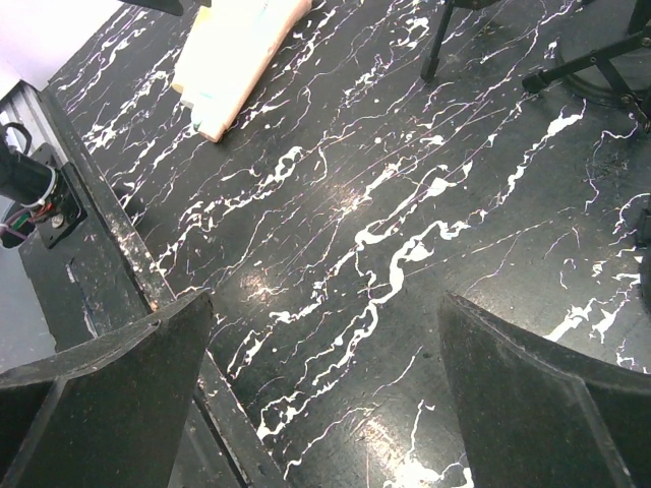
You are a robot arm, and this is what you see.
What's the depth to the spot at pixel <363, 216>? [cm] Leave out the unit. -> 36.2
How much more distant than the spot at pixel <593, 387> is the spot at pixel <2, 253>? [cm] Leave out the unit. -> 49.8
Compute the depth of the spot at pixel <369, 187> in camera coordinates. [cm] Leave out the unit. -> 37.0
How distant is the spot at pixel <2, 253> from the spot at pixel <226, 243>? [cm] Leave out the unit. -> 38.9
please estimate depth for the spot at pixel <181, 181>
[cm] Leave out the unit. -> 47.1
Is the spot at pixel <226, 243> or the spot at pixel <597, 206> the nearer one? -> spot at pixel <597, 206>
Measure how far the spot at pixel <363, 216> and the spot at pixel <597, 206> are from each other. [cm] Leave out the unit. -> 18.1
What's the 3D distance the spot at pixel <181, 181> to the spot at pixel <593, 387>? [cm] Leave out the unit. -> 47.2
